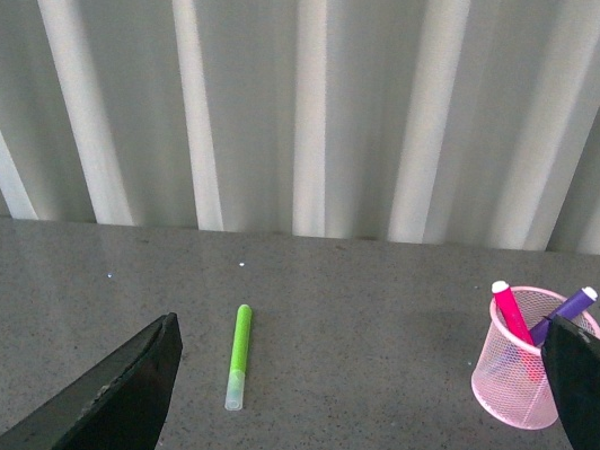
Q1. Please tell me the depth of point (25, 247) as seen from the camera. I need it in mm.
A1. 638

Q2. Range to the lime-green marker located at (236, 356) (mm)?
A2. 449

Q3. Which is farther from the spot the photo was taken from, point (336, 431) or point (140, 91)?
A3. point (140, 91)

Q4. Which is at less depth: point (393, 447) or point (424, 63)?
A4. point (393, 447)

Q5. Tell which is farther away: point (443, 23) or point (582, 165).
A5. point (582, 165)

